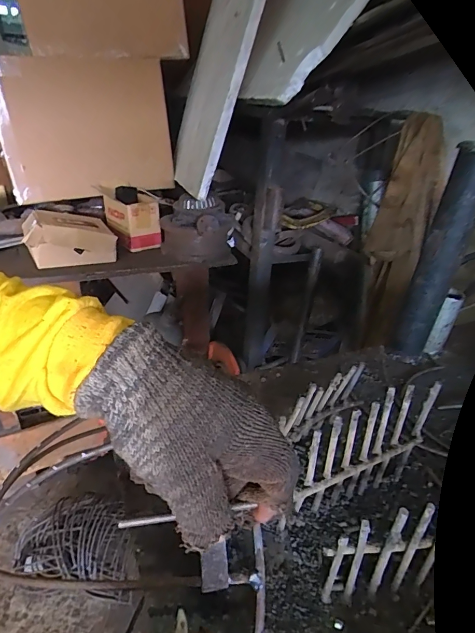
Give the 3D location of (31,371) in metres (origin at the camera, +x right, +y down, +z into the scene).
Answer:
(-0.114, 0.030, 0.216)

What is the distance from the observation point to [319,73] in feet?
2.99

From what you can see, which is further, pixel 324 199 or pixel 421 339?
pixel 324 199

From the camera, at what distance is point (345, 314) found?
130.1 cm

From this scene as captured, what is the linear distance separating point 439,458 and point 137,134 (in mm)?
1372

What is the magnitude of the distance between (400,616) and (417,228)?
0.84 m

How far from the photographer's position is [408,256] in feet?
3.24

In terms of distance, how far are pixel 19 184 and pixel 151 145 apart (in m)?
0.45

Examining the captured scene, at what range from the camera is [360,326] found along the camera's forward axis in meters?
1.23

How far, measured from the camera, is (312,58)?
2.833ft

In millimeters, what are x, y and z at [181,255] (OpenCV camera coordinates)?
(-168, -184, 1180)

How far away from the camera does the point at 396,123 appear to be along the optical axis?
101.9 cm

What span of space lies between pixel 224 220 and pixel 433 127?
581mm

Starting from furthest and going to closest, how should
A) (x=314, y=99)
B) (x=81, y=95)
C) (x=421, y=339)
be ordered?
(x=81, y=95), (x=314, y=99), (x=421, y=339)

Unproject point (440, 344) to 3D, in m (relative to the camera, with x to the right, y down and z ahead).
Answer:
(0.307, 0.043, 0.592)

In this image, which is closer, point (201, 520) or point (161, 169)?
point (201, 520)

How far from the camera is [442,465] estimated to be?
16.37 inches

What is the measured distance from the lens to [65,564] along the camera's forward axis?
1.04 m

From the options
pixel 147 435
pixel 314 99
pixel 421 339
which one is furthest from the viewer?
pixel 314 99

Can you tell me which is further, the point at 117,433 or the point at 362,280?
the point at 362,280

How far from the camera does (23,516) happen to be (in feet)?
4.06

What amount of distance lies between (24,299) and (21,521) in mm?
1296

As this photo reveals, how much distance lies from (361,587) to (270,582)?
71 millimetres
